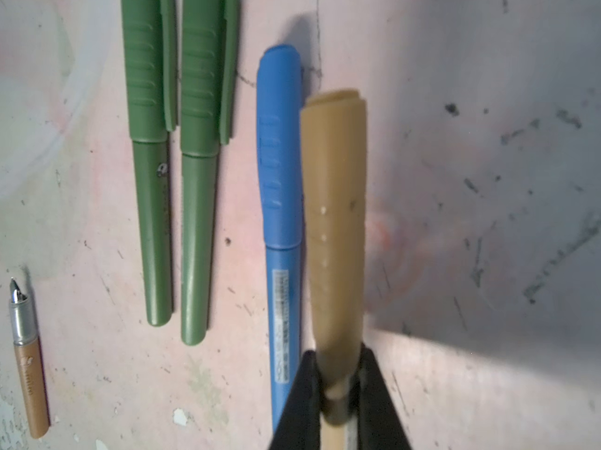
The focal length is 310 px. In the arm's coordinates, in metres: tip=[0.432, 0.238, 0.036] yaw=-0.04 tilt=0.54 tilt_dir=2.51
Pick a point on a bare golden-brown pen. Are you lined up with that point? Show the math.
Bare golden-brown pen: at (337, 284)
Going straight down, the gripper lands at: (355, 330)
Error right in the image ≈ 0.010 m (measured in the arm's xy plane; from this camera angle, the point appears left of the landing spot)
Error up in the image ≈ 0.034 m
Image right, in the arm's axes = (cos(yaw), sin(yaw)) = (cos(-0.04), sin(-0.04)) = (0.999, -0.040)
Image up, in the arm's axes = (-sin(yaw), cos(yaw)) = (0.040, 0.999)
Move = error right × image right + error up × image up = 0.010 × (0.999, -0.040) + 0.034 × (0.040, 0.999) = (0.011, 0.034) m
Target = tip + move = (0.432, 0.238) + (0.011, 0.034) = (0.443, 0.272) m
Length of the move = √(0.011² + 0.034²) = 0.036 m
Lined up (within 0.02 m)? 0.036 ≥ 0.02, so no
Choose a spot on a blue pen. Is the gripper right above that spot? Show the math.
Blue pen: at (278, 92)
Going straight down, the gripper lands at: (355, 330)
Error right in the image ≈ -0.020 m
Error up in the image ≈ 0.075 m
Image right, in the arm's axes = (cos(yaw), sin(yaw)) = (cos(-0.04), sin(-0.04)) = (0.999, -0.040)
Image up, in the arm's axes = (-sin(yaw), cos(yaw)) = (0.040, 0.999)
Move = error right × image right + error up × image up = -0.020 × (0.999, -0.040) + 0.075 × (0.040, 0.999) = (-0.017, 0.076) m
Target = tip + move = (0.432, 0.238) + (-0.017, 0.076) = (0.415, 0.314) m
Length of the move = √((-0.017)² + 0.076²) = 0.078 m
Lined up (within 0.02 m)? 0.078 ≥ 0.02, so no
